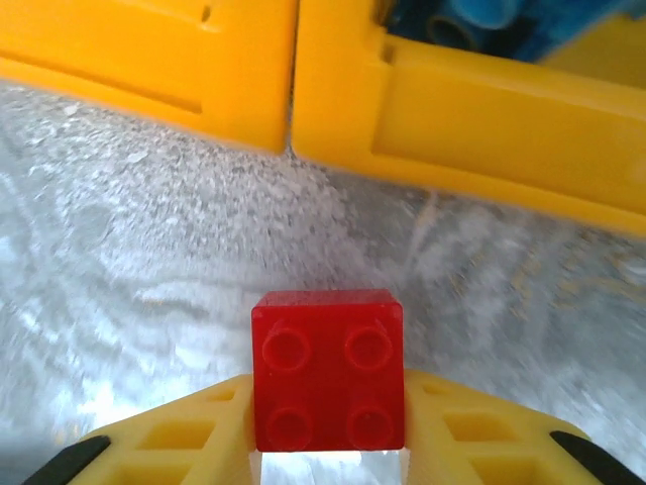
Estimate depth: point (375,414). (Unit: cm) 8 cm
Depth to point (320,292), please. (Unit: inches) 4 in
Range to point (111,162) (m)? 0.11 m
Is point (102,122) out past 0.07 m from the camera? yep
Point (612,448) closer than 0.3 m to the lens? yep
